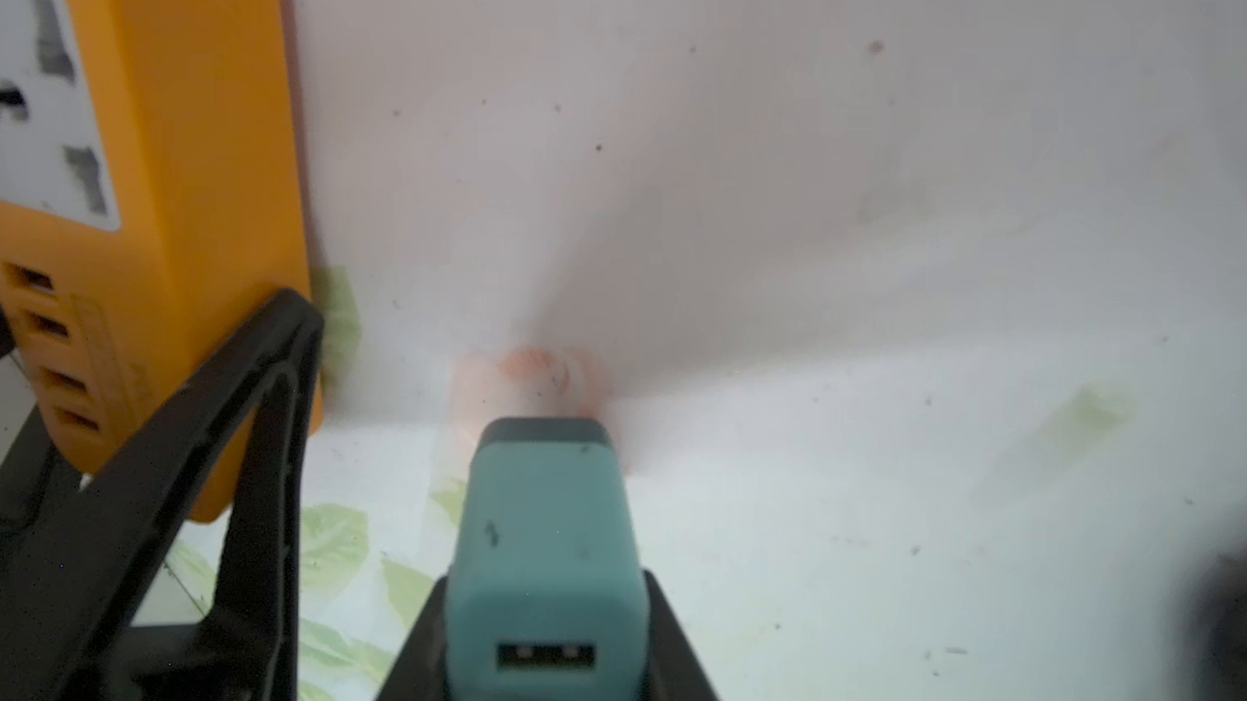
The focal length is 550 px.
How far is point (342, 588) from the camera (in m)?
0.182
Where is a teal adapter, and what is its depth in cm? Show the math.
Pixel: (549, 605)
Opposite edges: (447, 585), (645, 585)
Span in pixels = 645 - 447 = 198 px
True span ~ 2.7 cm
Distance from the camera = focal length * true span / span in pixels = 550 * 2.7 / 198 = 7.5 cm
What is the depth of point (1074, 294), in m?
0.094
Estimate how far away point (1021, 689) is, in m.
0.131
